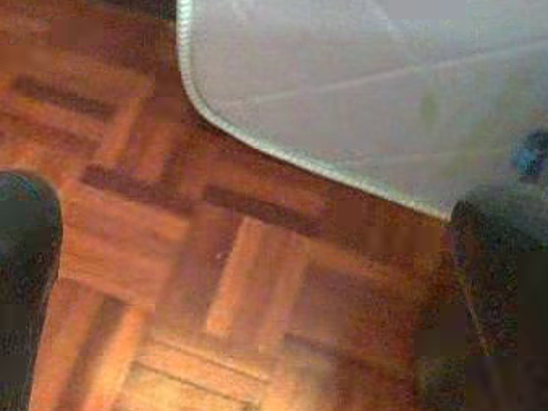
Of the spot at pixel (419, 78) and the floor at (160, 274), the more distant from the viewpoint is the floor at (160, 274).
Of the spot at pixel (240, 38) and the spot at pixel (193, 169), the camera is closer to the spot at pixel (240, 38).
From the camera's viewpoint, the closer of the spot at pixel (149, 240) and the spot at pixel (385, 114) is the spot at pixel (385, 114).
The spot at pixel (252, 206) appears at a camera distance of 0.650 m.
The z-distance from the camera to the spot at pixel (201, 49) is 0.542 m.
